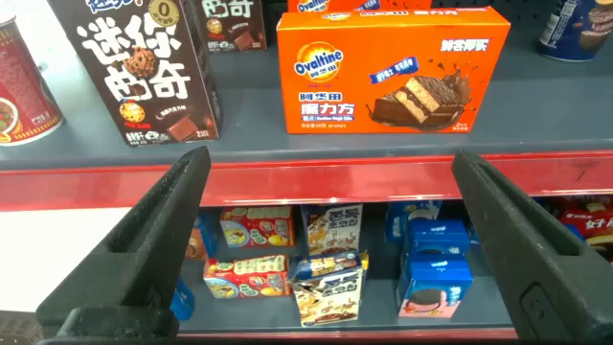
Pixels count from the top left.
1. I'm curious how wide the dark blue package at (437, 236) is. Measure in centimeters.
5.6
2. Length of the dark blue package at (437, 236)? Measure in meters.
0.095
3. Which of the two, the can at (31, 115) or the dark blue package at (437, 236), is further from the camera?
dark blue package
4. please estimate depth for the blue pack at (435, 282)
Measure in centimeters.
49.2
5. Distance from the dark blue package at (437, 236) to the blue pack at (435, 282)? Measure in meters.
0.076
